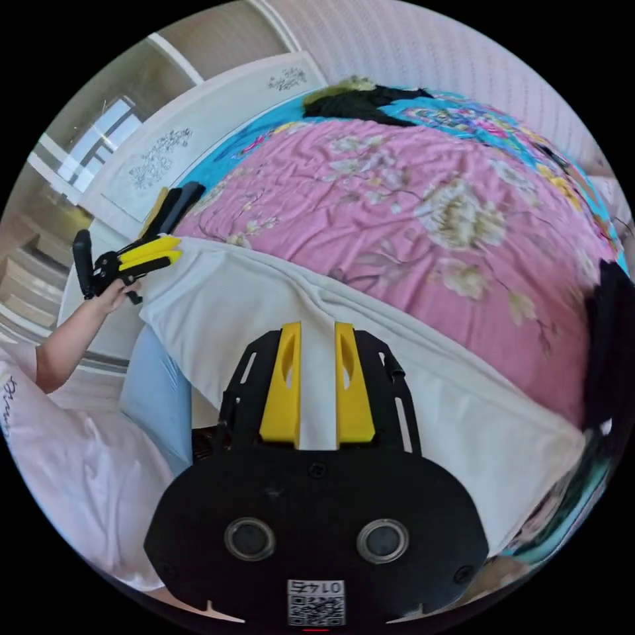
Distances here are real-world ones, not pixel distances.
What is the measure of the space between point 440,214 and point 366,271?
171mm

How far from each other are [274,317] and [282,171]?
1.320 ft

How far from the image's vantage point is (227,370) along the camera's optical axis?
277mm

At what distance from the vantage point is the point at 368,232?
26.3cm

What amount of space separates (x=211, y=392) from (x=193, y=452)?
21.4 cm

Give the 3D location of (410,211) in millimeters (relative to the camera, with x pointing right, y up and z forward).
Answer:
(156, 185, 253)

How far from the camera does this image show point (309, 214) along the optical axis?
0.31 meters

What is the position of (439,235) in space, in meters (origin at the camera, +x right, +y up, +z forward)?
(0.186, 0.134, 0.226)

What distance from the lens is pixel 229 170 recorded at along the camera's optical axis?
1.823ft

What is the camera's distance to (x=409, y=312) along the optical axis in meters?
0.21

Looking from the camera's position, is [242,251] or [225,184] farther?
[225,184]

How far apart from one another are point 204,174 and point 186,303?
2.747 ft

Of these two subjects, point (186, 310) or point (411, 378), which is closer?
point (411, 378)

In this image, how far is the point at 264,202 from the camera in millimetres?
363

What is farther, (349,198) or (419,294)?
(349,198)

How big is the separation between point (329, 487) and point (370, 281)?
0.23 metres

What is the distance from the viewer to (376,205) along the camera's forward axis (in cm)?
27.5

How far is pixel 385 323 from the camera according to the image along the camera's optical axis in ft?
0.71

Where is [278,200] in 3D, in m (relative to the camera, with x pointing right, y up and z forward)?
(-0.080, 0.269, 0.350)

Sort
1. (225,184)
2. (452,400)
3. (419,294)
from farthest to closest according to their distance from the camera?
(225,184)
(419,294)
(452,400)

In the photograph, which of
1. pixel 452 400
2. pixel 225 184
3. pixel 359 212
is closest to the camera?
pixel 452 400

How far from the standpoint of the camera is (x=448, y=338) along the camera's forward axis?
18.6cm

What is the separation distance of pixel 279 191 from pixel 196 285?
27.7 cm
